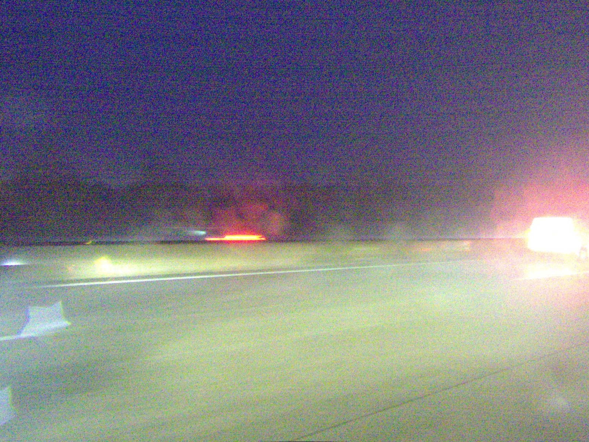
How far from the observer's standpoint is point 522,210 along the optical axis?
15.2 m

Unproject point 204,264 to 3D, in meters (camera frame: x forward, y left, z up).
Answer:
(10.55, 2.59, -1.21)

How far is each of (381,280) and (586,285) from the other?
5291 millimetres

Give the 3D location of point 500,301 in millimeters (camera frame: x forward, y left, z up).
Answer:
(7014, -4074, -1525)

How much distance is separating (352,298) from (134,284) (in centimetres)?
496

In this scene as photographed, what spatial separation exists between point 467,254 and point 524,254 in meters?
2.92

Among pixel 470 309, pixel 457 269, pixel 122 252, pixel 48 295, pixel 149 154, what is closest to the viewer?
pixel 470 309

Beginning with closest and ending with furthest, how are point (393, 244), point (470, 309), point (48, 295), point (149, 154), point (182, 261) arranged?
1. point (470, 309)
2. point (48, 295)
3. point (182, 261)
4. point (393, 244)
5. point (149, 154)

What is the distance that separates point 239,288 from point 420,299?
3.86 m

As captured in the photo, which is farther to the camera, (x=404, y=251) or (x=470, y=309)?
(x=404, y=251)

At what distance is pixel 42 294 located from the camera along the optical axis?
7099 mm

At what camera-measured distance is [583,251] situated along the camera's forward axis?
50.9 ft

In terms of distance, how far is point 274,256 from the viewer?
11.7 meters

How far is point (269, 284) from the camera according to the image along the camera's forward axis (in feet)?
28.7

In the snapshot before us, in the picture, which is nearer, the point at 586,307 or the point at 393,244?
the point at 586,307

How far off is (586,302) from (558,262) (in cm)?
841

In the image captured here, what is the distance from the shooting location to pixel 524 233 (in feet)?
49.5

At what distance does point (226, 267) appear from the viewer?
10.8 metres

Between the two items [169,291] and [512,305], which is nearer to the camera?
[512,305]

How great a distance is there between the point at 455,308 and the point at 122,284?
7.28 metres

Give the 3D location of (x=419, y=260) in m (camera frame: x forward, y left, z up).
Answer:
(14.04, -4.89, -1.50)

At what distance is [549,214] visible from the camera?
14505mm

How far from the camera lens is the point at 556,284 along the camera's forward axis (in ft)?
30.1
